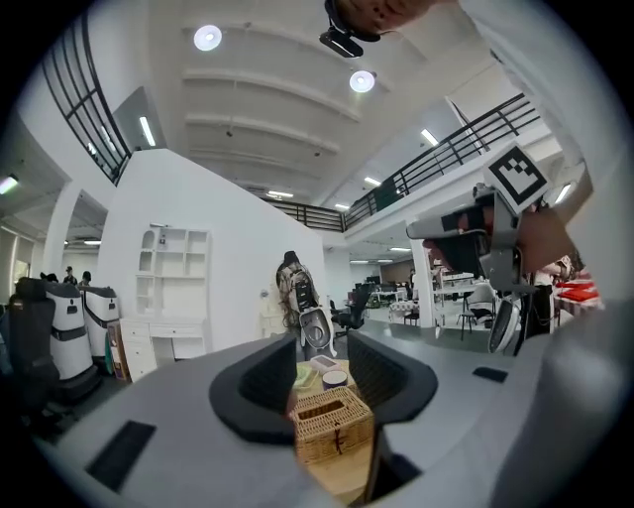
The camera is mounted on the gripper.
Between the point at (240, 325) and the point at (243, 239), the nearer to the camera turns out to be the point at (240, 325).
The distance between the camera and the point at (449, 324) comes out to 8.4 feet.
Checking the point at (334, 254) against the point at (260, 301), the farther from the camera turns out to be the point at (334, 254).
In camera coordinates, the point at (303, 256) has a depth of 8.3 feet.
